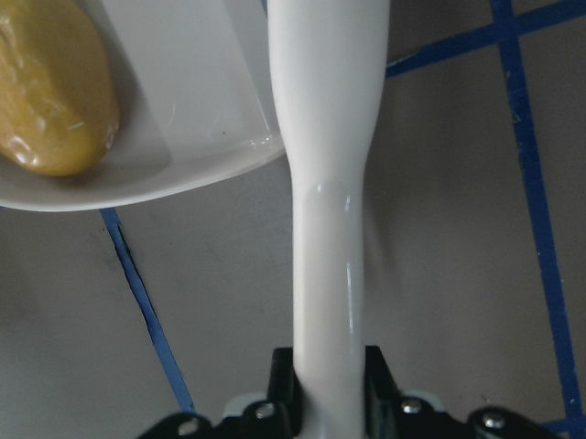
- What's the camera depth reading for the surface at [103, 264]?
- The camera is 0.266 m from the surface at [103, 264].
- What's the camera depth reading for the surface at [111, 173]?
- The camera is 0.224 m from the surface at [111, 173].
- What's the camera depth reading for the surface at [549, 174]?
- The camera is 0.224 m from the surface at [549, 174].
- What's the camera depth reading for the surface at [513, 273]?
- The camera is 0.240 m from the surface at [513, 273].
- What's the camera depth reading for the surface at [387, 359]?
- The camera is 0.262 m from the surface at [387, 359].
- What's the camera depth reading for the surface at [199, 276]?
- The camera is 0.261 m from the surface at [199, 276].
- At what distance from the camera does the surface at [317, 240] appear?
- Looks like 0.138 m.
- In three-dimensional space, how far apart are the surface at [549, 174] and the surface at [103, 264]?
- About 0.264 m, straight-line.
